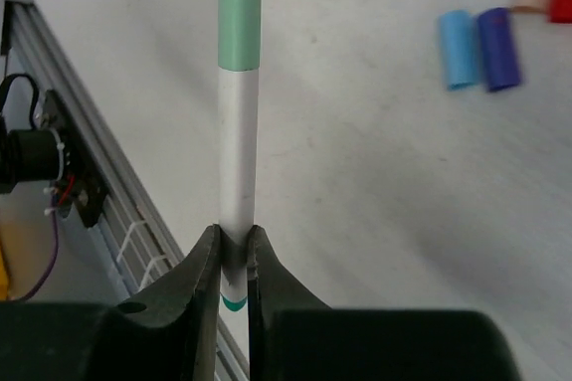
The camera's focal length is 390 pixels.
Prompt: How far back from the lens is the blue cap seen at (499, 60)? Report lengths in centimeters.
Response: Roughly 15 centimeters.

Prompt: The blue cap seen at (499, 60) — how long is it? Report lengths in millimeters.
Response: Roughly 31 millimeters.

